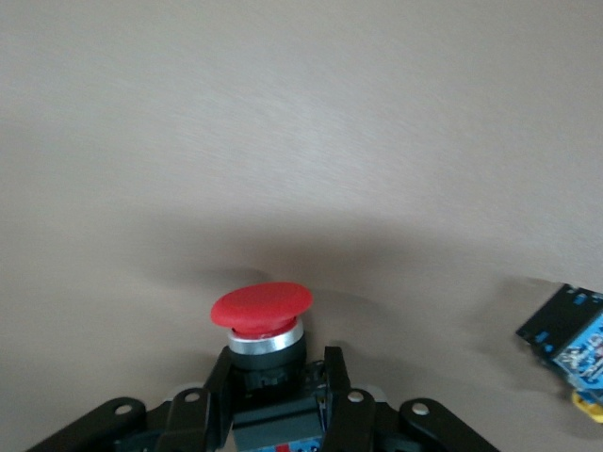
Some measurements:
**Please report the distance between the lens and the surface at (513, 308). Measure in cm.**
Close to 16.5 centimeters.

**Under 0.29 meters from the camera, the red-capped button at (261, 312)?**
yes

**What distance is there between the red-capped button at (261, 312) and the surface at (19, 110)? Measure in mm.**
Roughly 142 millimeters.

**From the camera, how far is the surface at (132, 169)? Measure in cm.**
Close to 16.3 centimeters.

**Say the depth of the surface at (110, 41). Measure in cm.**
It's about 15.7 centimeters away.

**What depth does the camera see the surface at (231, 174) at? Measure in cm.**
The camera is 16.2 centimeters from the surface at (231, 174).

